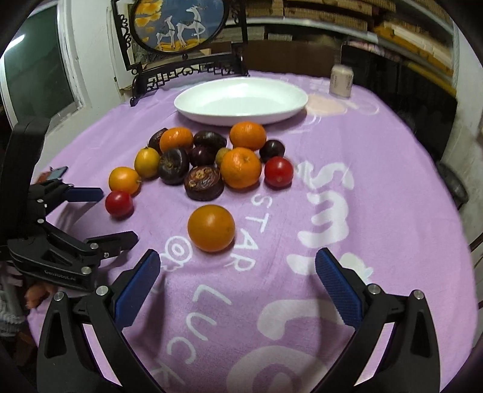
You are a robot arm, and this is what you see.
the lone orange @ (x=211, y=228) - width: 3.7 cm
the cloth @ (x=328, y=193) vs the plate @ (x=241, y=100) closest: the cloth
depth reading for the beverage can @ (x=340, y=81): 36.8 cm
